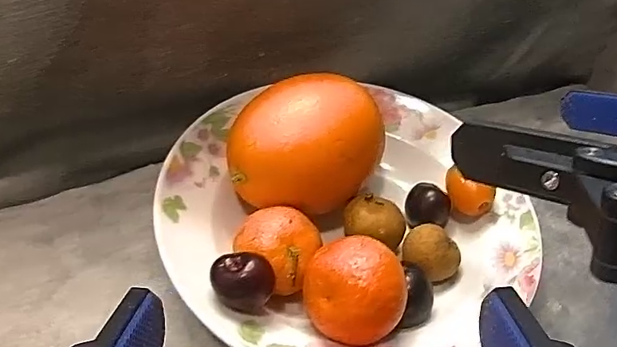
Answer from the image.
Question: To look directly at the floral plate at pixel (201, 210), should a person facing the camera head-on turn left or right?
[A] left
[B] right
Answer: [B]

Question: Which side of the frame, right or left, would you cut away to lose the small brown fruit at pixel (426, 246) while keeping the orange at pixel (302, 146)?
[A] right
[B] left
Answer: [A]

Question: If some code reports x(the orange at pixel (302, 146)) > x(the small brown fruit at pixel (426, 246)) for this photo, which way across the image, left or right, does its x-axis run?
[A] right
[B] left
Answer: [B]

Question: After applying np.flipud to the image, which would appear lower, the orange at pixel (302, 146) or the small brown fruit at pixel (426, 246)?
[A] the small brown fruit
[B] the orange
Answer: [B]

